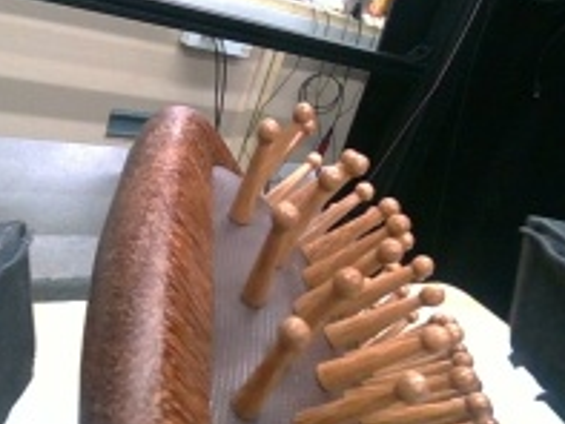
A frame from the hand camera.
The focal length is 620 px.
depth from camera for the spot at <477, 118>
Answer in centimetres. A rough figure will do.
143 cm.
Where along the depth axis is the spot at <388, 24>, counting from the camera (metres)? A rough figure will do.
1.31 m.
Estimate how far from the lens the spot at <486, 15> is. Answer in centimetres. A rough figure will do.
131 cm.
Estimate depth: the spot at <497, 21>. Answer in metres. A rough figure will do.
1.34 m.
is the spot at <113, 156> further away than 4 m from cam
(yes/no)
No.
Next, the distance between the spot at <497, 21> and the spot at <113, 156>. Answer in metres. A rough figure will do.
1.32 m.
